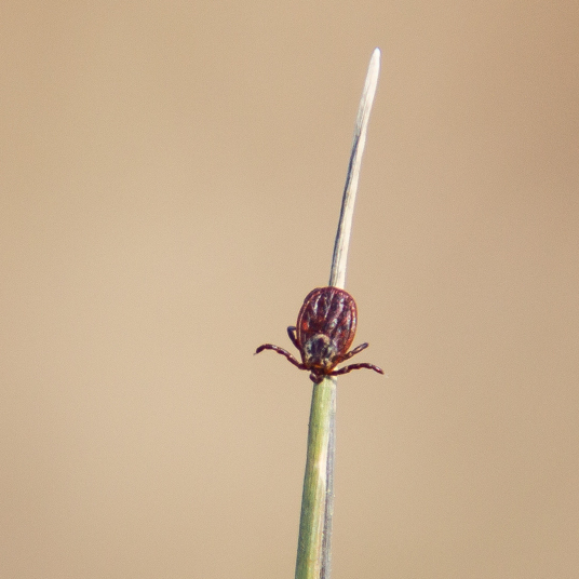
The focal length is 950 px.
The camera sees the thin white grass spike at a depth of 45 millimeters.
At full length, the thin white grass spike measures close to 12 millimeters.
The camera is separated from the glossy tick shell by 47 millimeters.
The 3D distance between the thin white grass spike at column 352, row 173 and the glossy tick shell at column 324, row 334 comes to 8 millimeters.
